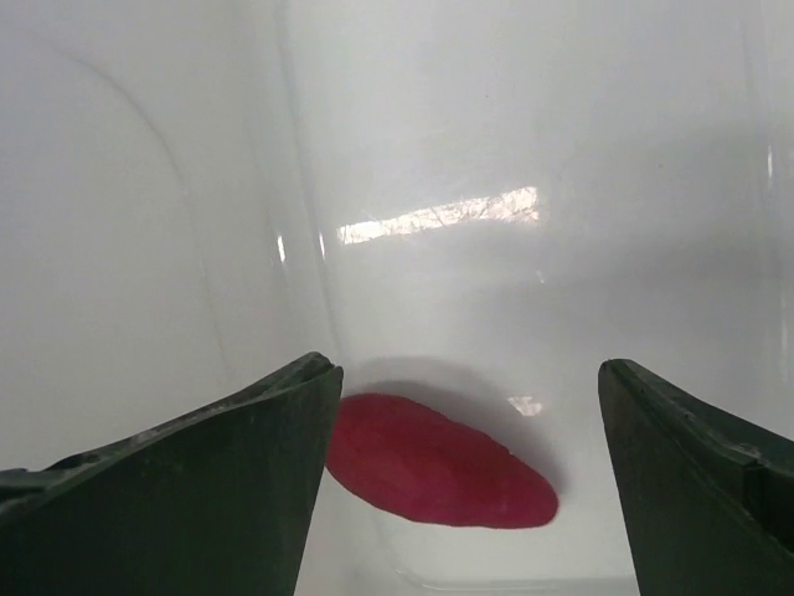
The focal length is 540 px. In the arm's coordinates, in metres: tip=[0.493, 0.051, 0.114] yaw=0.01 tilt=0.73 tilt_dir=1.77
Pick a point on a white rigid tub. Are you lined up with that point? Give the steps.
White rigid tub: at (478, 195)
Spot straight below the gripper: (504, 303)
Error right in the picture ≈ -0.013 m
Error up in the picture ≈ 0.048 m
Picture right, in the arm's axes = (cos(yaw), sin(yaw)) = (cos(0.01), sin(0.01)) = (1.000, 0.010)
Picture up, in the arm's axes = (-sin(yaw), cos(yaw)) = (-0.010, 1.000)
Move = error right × picture right + error up × picture up = -0.013 × (1.000, 0.010) + 0.048 × (-0.010, 1.000) = (-0.013, 0.048) m
Target = tip + move = (0.493, 0.051) + (-0.013, 0.048) = (0.480, 0.099) m
Length of the move = √((-0.013)² + 0.048²) = 0.050 m
Lined up (within 0.02 m)? 0.050 ≥ 0.02, so no
